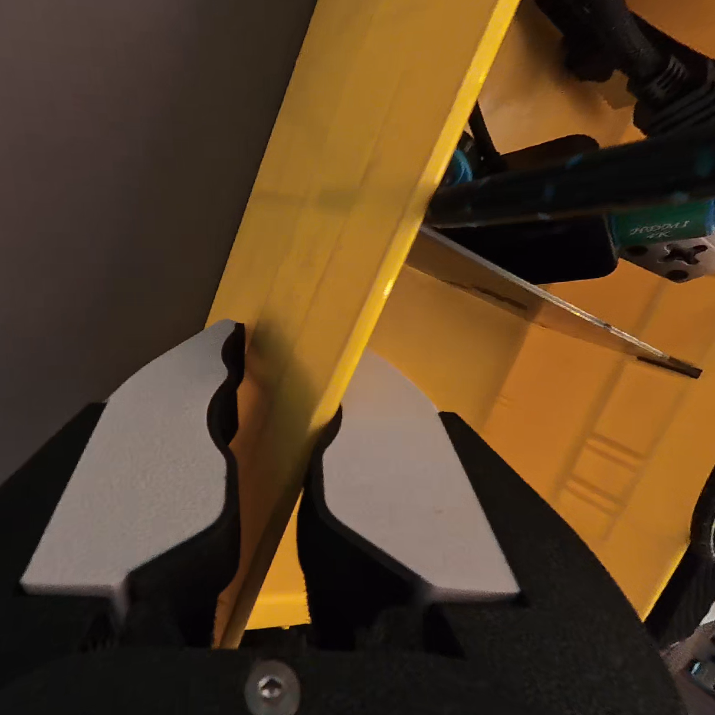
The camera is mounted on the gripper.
the green connector near (659, 230) depth from viewpoint: 18 cm
the spot at (576, 514) depth from viewpoint: 24 cm
the spot at (166, 530) depth from viewpoint: 7 cm
the spot at (668, 694) depth from viewpoint: 6 cm
the spot at (540, 49) depth from viewpoint: 21 cm
the spot at (630, 110) depth from viewpoint: 24 cm
the spot at (143, 424) compared to the spot at (277, 594), nearer: The spot at (143, 424)
the green connector near (659, 230) to the spot at (668, 694) straight line: 16 cm
